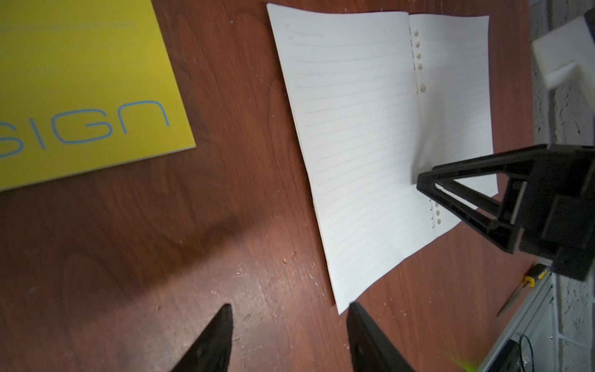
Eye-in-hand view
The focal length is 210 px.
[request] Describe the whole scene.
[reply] A wooden tabletop holds lined white paper lying open and a yellow item with blue lettering at the left. A black gripper-like device reaches in over the paper from the right, and two dark finger tips show at the bottom edge. A pale brick wall is visible along the right side.
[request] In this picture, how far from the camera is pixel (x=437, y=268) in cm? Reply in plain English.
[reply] I'd estimate 24.1 centimetres.
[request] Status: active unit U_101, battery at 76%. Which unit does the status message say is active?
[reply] Unit U_101
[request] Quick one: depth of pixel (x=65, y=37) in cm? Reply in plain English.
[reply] I'd say 9.3 centimetres.
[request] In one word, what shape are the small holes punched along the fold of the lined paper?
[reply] Round
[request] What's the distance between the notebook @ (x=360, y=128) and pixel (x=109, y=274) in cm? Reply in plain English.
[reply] That's roughly 18.7 centimetres.
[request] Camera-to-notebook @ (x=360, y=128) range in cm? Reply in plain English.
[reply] Estimated at 17.5 centimetres.
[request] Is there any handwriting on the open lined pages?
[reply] No, the lined pages look blank.
